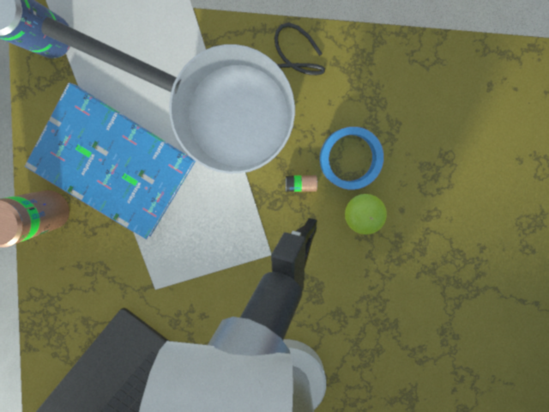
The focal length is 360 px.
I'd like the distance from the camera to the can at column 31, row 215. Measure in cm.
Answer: approximately 51cm
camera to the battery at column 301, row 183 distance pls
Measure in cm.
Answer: approximately 57cm
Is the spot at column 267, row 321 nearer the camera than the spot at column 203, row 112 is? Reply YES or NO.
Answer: YES
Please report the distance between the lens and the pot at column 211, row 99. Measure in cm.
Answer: approximately 57cm
